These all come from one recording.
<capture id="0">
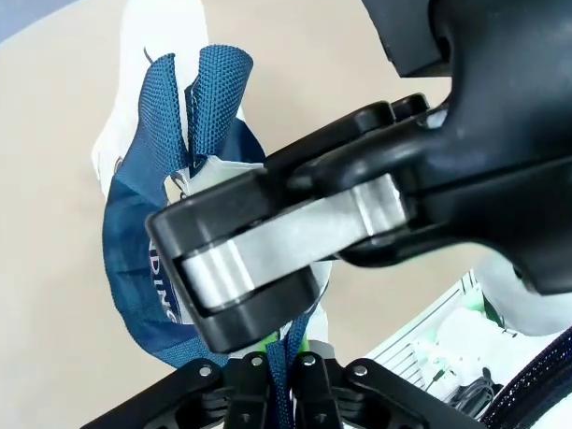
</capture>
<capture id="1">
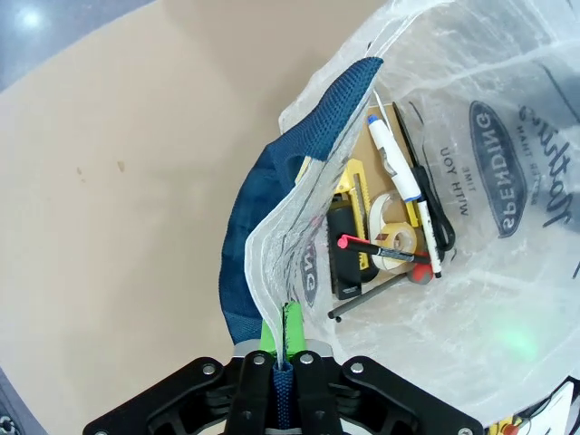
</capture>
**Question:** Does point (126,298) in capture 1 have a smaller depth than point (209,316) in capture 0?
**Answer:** no

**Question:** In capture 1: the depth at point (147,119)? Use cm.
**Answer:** 33.8cm

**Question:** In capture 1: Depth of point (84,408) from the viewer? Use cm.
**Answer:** 36.1cm

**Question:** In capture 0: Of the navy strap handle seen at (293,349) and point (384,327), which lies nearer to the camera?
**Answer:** the navy strap handle seen at (293,349)

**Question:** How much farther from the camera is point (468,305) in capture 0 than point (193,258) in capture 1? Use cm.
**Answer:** 44.3cm

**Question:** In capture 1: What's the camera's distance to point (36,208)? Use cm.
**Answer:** 32.2cm

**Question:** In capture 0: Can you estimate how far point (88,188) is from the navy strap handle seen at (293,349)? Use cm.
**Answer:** 31.2cm

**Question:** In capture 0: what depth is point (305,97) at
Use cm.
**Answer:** 42.1cm

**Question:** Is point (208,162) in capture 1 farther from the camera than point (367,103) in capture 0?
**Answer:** no

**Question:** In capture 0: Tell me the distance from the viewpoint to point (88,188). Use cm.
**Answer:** 32.3cm

